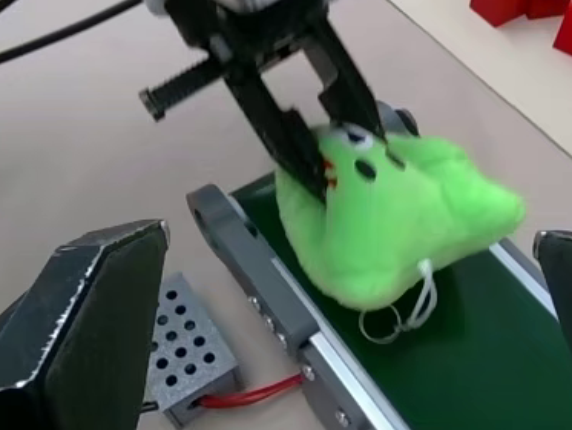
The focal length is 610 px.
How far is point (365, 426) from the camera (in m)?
0.231
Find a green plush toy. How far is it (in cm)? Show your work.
Pixel: (411, 208)
Opposite edges: (297, 252), (463, 153)
Apparent size = √((463 - 297)² + (252 - 153)²) = 193 px
Physical size ≈ 7.4 cm
Distance from the camera = focal length × physical size / apparent size = 610 × 7.4 / 193 = 23.4 cm
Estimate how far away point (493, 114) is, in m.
0.404
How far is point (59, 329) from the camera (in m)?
0.064
